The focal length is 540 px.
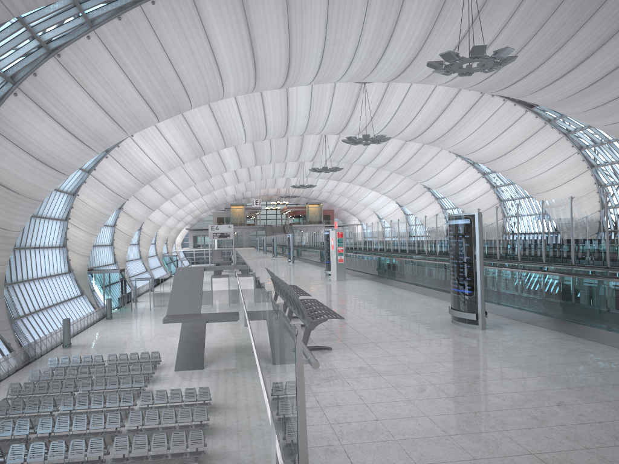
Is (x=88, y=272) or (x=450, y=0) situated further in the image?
(x=88, y=272)

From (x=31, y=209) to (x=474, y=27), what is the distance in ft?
87.8

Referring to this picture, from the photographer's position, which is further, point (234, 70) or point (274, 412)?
point (234, 70)

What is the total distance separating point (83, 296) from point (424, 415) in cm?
4803

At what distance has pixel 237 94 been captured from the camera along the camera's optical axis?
112ft

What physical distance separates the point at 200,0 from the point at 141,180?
84.9 feet

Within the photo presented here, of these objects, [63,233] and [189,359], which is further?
[63,233]

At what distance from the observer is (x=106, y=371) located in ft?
82.9

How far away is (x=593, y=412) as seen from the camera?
14.8 feet

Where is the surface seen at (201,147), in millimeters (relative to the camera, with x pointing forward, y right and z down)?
(47892, -9640, -7588)

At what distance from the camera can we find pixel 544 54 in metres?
31.2

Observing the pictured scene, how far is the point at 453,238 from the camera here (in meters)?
9.07

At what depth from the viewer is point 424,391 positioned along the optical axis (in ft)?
17.3

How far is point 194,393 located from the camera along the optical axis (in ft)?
67.7

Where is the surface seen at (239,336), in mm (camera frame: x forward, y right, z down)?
(36445, -4747, 7130)

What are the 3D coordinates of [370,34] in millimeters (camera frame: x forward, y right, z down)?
(29060, 3326, -10732)

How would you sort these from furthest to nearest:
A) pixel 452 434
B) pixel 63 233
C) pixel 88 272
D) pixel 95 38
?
pixel 88 272 > pixel 63 233 > pixel 95 38 > pixel 452 434

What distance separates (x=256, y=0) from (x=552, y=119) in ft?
104

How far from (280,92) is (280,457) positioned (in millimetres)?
41914

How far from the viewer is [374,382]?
5.64 m

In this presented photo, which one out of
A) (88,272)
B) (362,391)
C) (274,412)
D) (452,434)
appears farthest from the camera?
(88,272)

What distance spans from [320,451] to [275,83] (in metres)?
31.3

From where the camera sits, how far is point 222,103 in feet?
142
